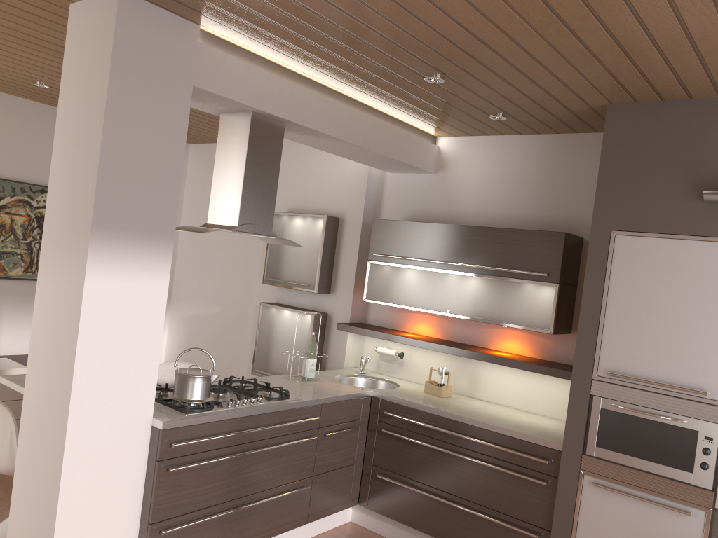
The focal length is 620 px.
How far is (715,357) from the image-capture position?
2.85 metres

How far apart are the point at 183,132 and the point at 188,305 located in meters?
3.60

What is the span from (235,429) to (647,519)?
2.05 metres

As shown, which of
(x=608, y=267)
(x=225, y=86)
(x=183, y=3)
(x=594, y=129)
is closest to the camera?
(x=183, y=3)

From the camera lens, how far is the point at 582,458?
3.18 m

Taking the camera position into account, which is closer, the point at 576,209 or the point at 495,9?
the point at 495,9

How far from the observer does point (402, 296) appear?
168 inches

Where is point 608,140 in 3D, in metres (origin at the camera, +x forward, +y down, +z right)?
(3.20, -0.66, 1.28)

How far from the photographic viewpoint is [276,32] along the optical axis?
2775 millimetres

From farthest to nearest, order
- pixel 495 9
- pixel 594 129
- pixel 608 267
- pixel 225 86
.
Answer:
pixel 594 129, pixel 608 267, pixel 225 86, pixel 495 9

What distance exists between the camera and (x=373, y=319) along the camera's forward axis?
4772 mm

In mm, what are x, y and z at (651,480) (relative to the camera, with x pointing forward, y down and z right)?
(2971, 1010, 1399)

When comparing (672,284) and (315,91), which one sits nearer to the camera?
(672,284)

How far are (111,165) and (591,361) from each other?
2.46 m

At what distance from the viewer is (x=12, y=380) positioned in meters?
3.74

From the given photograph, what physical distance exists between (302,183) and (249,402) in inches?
91.1

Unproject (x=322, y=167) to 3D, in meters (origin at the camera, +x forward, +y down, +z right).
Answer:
(4.99, -0.81, -0.29)

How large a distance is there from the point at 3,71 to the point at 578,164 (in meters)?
3.82

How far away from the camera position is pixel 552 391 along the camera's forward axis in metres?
3.89

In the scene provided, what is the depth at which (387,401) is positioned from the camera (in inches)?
156

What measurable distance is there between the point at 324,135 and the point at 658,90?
1.74m

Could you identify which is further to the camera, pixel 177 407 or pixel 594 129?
pixel 594 129

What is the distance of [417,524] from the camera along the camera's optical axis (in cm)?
378
